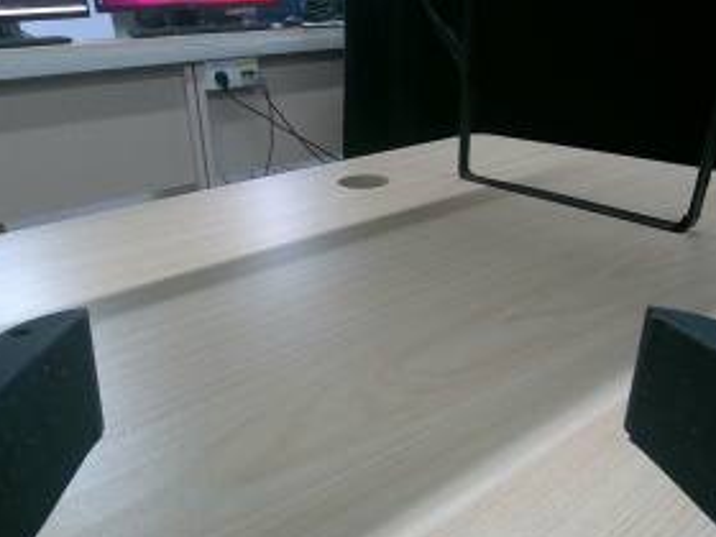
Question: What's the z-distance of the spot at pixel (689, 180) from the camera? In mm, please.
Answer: 535 millimetres

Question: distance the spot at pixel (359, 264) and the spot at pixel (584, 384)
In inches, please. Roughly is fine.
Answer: 6 inches

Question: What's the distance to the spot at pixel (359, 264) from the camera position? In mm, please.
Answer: 363 millimetres

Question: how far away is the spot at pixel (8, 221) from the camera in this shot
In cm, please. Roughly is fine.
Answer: 140 centimetres

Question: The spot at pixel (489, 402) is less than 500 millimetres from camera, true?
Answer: Yes

